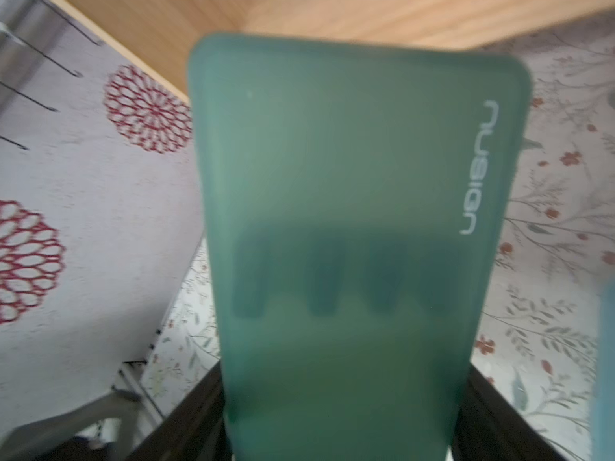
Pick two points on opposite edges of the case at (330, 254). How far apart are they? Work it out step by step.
True size ~ 6.9 cm
Edges: (208, 245), (492, 267)
Size in the image = sqrt((492 - 208)**2 + (267 - 245)**2) = 285 px
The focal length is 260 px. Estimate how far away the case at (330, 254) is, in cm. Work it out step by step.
Distance from the camera = focal length * true size / size in the image = 260 * 6.9 / 285 = 6.3 cm
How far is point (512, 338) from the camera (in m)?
0.25
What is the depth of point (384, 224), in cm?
6.1
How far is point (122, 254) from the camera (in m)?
0.56
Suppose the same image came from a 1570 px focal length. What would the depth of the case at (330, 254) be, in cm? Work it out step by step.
Distance from the camera = focal length * true size / size in the image = 1570 * 6.9 / 285 = 38.0 cm
